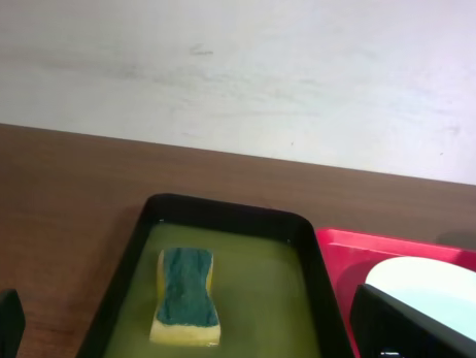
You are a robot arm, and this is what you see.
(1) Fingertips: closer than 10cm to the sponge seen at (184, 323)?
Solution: no
